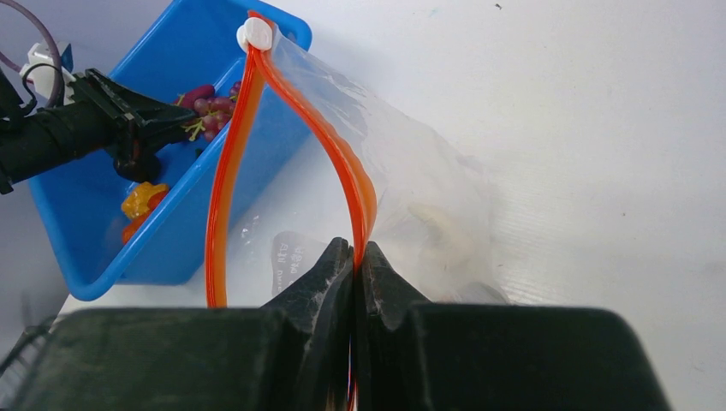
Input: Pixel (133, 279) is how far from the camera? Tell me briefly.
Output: 41.9 cm or so.
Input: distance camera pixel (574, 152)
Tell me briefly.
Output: Estimated at 36.7 cm.
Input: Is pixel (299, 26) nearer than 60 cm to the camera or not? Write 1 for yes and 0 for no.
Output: 1
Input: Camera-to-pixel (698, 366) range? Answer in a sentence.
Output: That's 27.5 cm.
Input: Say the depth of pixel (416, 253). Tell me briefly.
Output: Depth: 37.3 cm.
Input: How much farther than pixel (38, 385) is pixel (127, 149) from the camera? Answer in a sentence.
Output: Pixel (127, 149) is 40.9 cm farther back.
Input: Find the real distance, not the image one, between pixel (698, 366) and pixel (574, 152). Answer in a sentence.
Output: My estimate is 20.1 cm.
